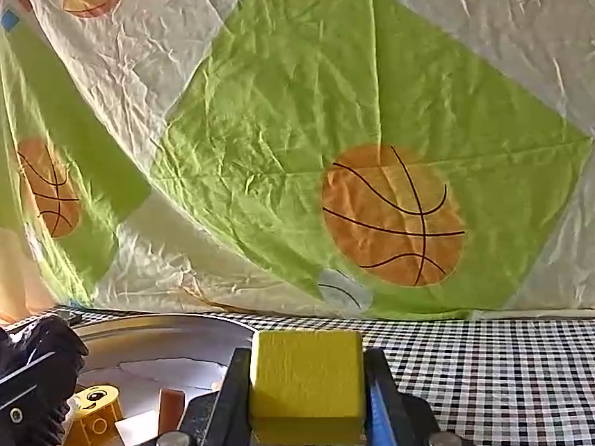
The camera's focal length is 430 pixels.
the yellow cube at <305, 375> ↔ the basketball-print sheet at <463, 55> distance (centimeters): 41.1
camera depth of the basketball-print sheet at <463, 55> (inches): 15.6
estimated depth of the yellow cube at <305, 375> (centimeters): 10.4
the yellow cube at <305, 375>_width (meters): 0.028
